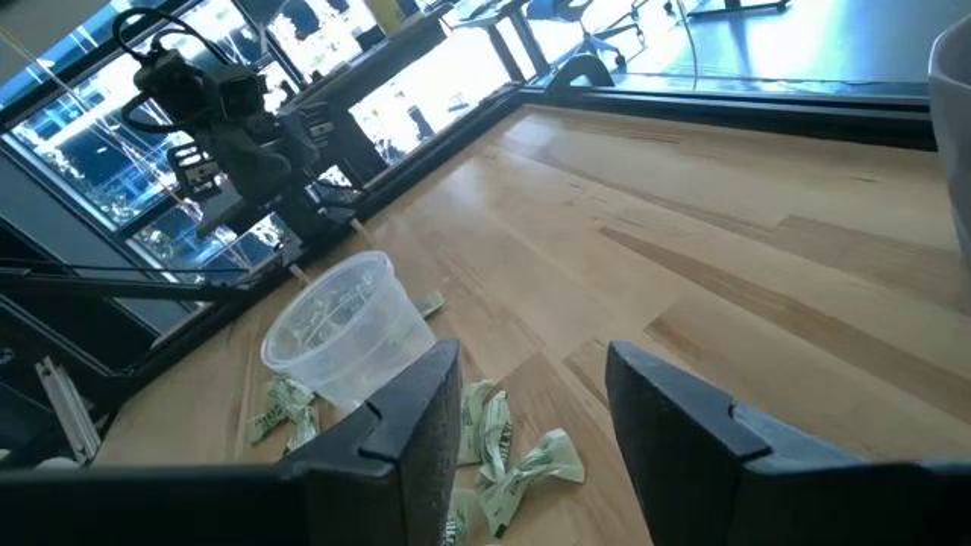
Input: If this photo were mirrored left-to-right, would the round plastic cup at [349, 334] then appear to the right of the green-and-white packet at [551, 460]?
Output: yes
Input: Viewed upside down, would the round plastic cup look lower in the photo than the green-and-white packet at [551, 460]?
Output: yes
Input: From the camera's view, if a tape measure were pulled out from the gripper to reach the round plastic cup, which way would it extend, right or left?
Output: left
Input: If you pan a magnifier upward starting at the photo's bottom edge, which of the round plastic cup or the green-and-white packet at [551, 460] does it pass over first?
Output: the green-and-white packet
